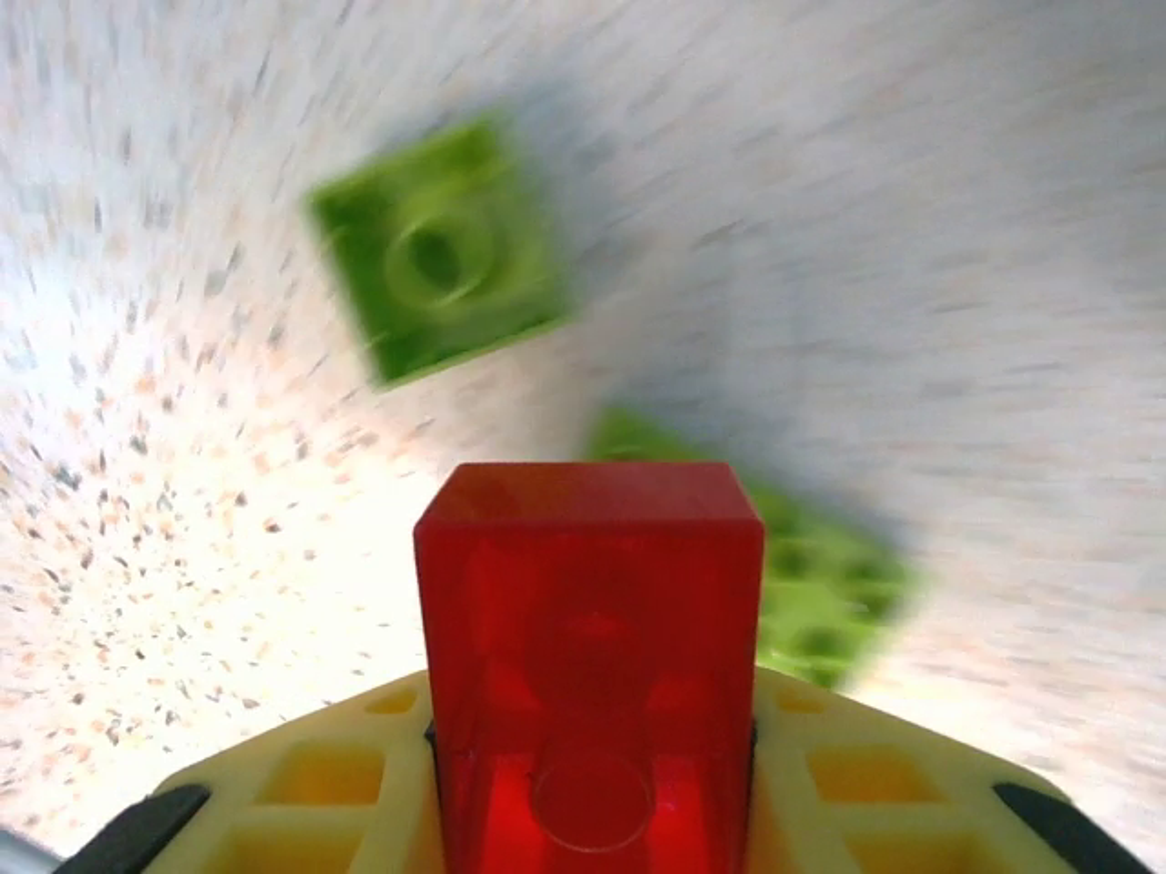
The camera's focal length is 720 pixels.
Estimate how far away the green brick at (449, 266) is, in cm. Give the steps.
Physical size ≈ 3.1 cm
Edges: (401, 151), (485, 353)
Apparent size = √((485 - 401)² + (353 - 151)²) = 219 px
Distance = focal length × physical size / apparent size = 720 × 3.1 / 219 = 10.2 cm
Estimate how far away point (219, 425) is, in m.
0.137
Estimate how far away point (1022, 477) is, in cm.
12.6
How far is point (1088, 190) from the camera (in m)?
0.116
